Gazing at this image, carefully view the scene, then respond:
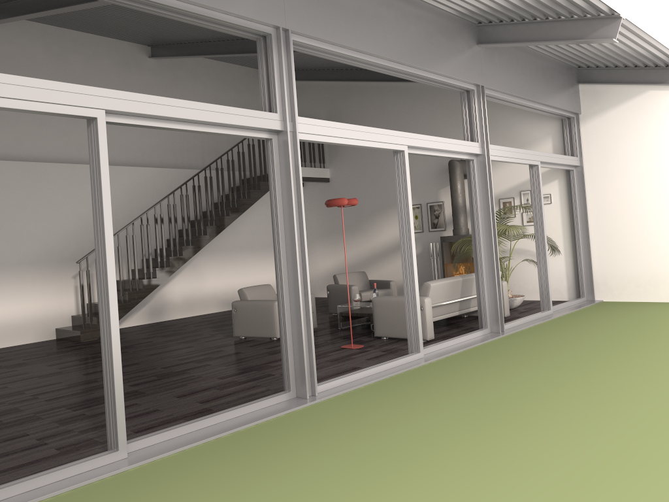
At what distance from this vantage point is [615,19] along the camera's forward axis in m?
6.08

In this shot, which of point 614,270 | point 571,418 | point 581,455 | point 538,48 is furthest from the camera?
point 614,270

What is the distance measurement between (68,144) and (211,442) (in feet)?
29.6

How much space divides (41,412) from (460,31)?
5.92 m

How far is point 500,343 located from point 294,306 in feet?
9.46

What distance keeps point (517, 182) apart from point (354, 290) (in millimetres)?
3544

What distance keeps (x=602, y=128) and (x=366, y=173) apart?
16.4 ft

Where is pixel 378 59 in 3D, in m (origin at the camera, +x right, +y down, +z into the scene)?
(0.44, -1.69, 5.77)

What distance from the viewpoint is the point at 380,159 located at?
12.4m

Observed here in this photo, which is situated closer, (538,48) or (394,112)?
(538,48)

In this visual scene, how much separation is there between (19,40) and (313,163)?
623 cm

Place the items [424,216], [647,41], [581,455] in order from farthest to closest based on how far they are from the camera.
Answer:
[424,216]
[647,41]
[581,455]

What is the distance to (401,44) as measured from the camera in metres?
5.98

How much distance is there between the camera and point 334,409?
4.41 metres

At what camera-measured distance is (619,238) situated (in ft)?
30.1

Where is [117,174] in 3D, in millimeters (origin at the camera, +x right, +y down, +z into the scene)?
(-4049, -1001, 10792)

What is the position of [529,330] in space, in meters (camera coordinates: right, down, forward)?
(2.43, 1.27, 7.20)

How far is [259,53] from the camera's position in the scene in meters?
4.88

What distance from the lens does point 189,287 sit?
11.7m

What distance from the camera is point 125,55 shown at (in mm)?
12168

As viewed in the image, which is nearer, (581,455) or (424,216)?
(581,455)

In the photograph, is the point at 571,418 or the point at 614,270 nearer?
the point at 571,418

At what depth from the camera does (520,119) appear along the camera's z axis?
10.2 m
